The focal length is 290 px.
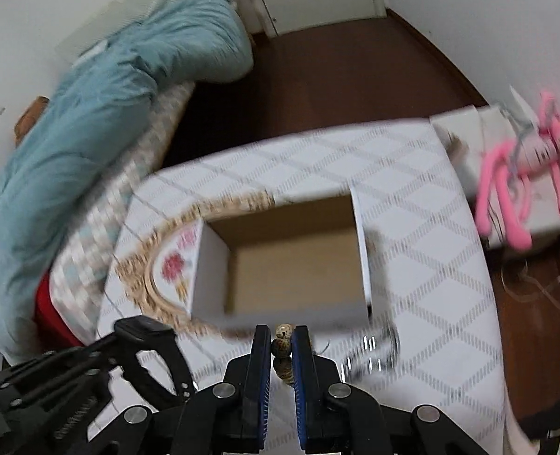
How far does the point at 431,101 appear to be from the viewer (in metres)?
1.040

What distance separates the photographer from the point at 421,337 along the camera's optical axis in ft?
0.829

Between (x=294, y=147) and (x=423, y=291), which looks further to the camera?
(x=294, y=147)

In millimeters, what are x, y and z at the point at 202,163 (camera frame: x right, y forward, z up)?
(-141, 505, 119)

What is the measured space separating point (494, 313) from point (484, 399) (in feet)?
0.308

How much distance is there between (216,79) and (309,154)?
794 millimetres

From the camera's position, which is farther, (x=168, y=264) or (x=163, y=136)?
(x=163, y=136)

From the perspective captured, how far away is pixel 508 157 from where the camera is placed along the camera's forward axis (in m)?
0.537

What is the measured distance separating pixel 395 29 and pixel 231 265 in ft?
6.478

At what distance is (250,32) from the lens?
6.078ft

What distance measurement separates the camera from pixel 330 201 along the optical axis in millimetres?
302

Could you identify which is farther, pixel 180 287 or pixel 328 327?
pixel 180 287

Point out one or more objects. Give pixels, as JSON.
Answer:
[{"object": "silver chain", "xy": [371, 349]}, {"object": "wooden bead bracelet", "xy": [284, 343]}]

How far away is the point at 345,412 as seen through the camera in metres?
0.060

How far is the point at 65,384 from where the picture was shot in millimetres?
102

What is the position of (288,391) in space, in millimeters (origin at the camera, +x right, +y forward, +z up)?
(9, 265, -171)

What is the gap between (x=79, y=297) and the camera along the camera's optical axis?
426mm

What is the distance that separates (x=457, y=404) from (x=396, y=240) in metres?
0.197
